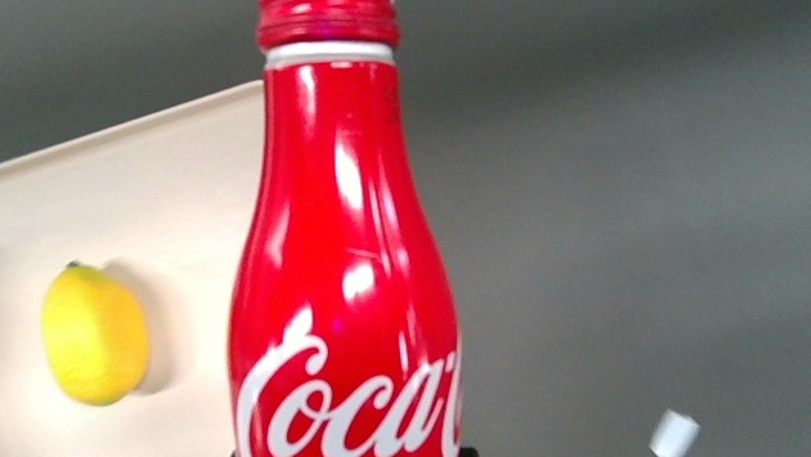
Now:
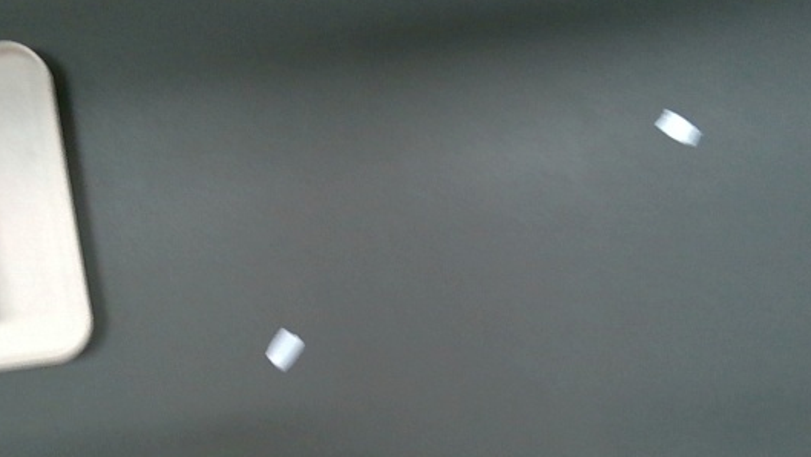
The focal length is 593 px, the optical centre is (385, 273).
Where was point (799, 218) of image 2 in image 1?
out of view
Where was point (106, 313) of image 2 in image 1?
hidden
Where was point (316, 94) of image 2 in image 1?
[692, 84]
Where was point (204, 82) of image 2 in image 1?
[534, 88]
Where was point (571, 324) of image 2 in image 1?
out of view
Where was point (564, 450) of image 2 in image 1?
out of view
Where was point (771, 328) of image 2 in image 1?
out of view
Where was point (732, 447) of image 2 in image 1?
out of view
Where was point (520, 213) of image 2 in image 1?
out of view
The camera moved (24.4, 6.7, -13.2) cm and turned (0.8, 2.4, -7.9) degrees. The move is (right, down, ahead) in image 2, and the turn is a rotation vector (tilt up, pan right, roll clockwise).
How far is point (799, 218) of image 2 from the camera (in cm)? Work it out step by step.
In image 1: out of view, so can't triangulate
Depth: about 49.6 cm
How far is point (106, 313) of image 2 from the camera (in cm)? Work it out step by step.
In image 1: hidden, so can't triangulate
Depth: about 50.6 cm
